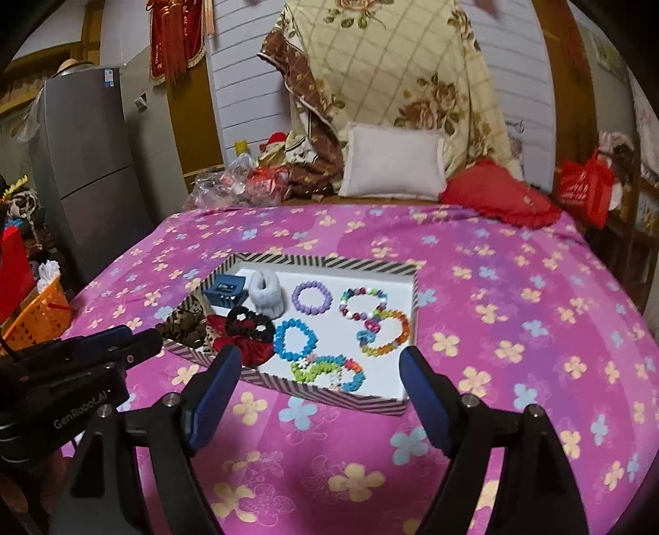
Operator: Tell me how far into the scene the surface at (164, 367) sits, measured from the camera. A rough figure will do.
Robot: 29 centimetres or so.
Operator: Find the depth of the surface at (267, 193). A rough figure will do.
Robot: The camera is 91 centimetres from the surface at (267, 193).
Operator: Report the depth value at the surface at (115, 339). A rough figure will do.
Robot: About 14 centimetres.
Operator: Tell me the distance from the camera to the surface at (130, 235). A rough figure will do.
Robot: The camera is 117 centimetres from the surface at (130, 235).
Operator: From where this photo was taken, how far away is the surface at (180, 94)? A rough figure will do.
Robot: The camera is 100 centimetres from the surface at (180, 94).
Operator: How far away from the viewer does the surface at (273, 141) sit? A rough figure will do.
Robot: Close to 105 centimetres.
